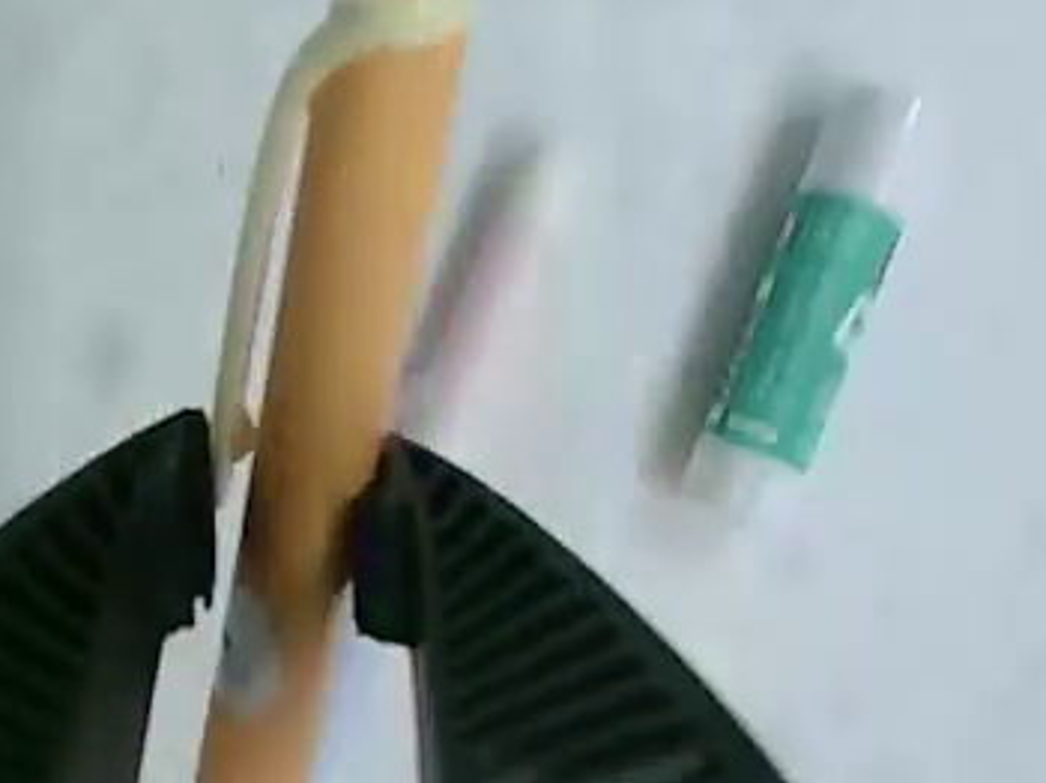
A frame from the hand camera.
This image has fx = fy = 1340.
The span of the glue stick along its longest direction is 8 centimeters.
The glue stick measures 2 centimeters across.
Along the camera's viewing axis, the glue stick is 23 centimeters out.
